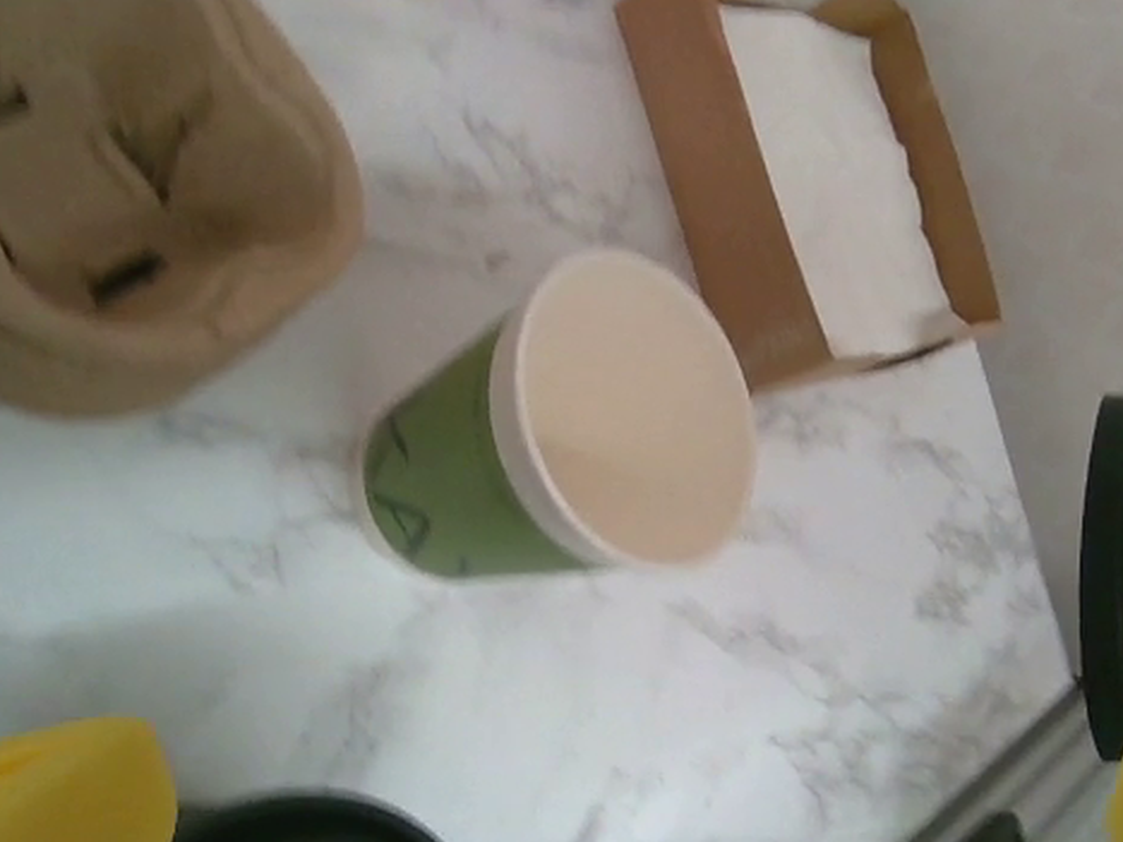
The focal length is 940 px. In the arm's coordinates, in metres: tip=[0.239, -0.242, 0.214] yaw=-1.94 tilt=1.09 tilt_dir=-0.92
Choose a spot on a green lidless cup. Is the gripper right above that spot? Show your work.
Green lidless cup: pixel (478, 473)
Where the gripper would land: (68, 786)
Error right in the image ≈ 0.060 m
Error up in the image ≈ 0.079 m
Image right, in the arm's axes = (cos(yaw), sin(yaw)) = (cos(-1.94), sin(-1.94)) = (-0.361, -0.933)
Image up, in the arm's axes = (-sin(yaw), cos(yaw)) = (0.933, -0.361)
Move = error right × image right + error up × image up = 0.060 × (-0.361, -0.933) + 0.079 × (0.933, -0.361) = (0.052, -0.084) m
Target = tip + move = (0.239, -0.242) + (0.052, -0.084) = (0.291, -0.326) m
Distance to move = √(0.052² + (-0.084)²) = 0.099 m
Lined up (within 0.02 m)? 0.099 ≥ 0.02, so no
